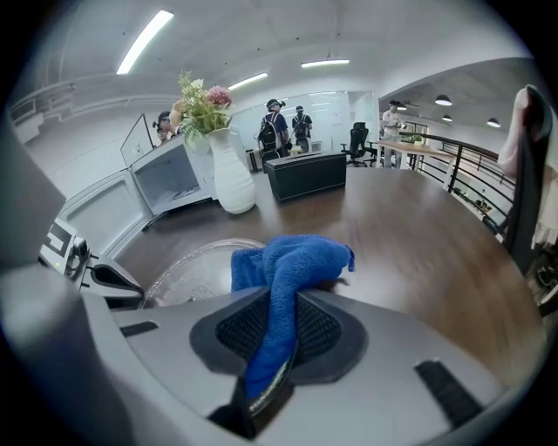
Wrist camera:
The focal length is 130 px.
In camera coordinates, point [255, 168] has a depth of 166.4 in.
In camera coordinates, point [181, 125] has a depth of 8.1 in.
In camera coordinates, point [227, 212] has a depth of 14.0 in.
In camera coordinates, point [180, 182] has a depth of 23.5 in.
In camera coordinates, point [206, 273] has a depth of 7.0 in.
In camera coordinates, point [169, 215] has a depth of 17.9 in.
